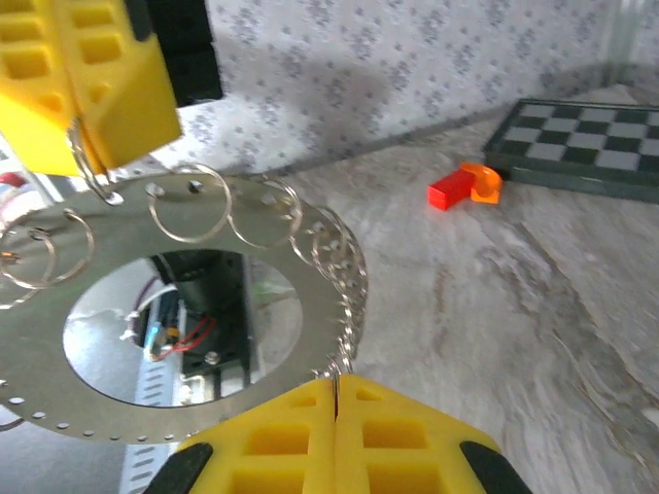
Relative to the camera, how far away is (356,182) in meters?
0.629

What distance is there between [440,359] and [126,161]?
0.324m

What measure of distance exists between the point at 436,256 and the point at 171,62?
365mm

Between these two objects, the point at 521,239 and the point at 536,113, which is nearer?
the point at 521,239

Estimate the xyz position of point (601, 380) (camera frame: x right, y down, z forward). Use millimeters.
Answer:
(221, 109, 325)

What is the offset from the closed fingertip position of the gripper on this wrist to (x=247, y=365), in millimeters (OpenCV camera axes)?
(-84, 83, 307)

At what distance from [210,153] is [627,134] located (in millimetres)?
618

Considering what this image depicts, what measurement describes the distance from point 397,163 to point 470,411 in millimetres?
421

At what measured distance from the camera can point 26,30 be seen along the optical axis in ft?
0.369

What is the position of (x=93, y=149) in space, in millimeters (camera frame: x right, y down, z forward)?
(-63, -26, 106)

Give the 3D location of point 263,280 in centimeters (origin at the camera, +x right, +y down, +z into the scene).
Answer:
(-8.3, 4.0, 49.2)

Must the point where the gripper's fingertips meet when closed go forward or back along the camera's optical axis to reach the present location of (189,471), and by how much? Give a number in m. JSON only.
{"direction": "back", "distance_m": 0.036}

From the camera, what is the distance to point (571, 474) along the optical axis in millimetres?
279

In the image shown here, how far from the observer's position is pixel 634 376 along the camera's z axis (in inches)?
12.68

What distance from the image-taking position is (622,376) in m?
0.324

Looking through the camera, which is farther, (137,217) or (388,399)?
(137,217)

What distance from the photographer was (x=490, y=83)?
73.1cm

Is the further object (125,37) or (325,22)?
(325,22)

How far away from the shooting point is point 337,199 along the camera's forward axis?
0.603 meters

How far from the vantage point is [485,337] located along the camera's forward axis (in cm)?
37.6

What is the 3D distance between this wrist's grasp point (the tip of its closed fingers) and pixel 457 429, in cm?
3.3

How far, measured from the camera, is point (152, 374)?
417 mm

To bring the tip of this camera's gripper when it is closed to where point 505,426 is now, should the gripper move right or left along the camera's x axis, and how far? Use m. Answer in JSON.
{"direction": "right", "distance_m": 0.135}

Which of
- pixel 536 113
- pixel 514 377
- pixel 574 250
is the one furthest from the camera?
pixel 536 113

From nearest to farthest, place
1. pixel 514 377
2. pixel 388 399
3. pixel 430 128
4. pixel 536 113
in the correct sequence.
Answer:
pixel 388 399 → pixel 514 377 → pixel 536 113 → pixel 430 128

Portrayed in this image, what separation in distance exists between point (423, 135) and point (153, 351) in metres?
0.592

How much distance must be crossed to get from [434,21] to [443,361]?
0.551 m
